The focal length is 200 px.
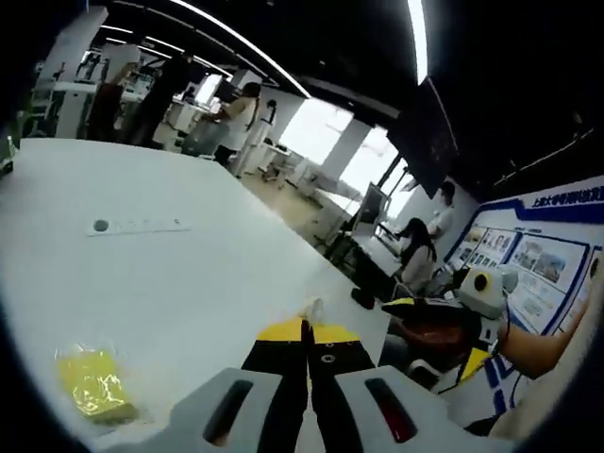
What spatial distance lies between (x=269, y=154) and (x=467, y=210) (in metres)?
4.847

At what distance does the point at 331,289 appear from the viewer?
612 millimetres

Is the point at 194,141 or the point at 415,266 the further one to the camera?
the point at 194,141

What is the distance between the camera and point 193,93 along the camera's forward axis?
15.621 feet

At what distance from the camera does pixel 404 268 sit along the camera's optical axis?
1.612 meters

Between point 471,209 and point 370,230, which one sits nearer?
point 370,230

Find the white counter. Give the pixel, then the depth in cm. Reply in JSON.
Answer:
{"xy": [170, 283], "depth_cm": 29.6}

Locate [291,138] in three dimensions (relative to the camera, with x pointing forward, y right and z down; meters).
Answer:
(5.321, -0.423, -2.514)

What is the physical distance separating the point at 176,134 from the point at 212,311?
521.9 centimetres

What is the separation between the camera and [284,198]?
4.157 m

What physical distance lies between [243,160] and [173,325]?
3.683 meters

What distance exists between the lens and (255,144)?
11.070 feet

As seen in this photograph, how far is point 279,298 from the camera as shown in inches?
17.57

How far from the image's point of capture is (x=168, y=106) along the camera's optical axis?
5.834ft

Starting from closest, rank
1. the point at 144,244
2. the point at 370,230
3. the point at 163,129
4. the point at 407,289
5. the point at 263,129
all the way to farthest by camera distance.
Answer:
the point at 144,244 → the point at 370,230 → the point at 407,289 → the point at 263,129 → the point at 163,129

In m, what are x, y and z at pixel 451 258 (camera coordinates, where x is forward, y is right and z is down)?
(3.323, 3.030, 0.660)

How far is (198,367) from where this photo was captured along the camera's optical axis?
0.204 m

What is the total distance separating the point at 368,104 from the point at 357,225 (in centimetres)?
391.4
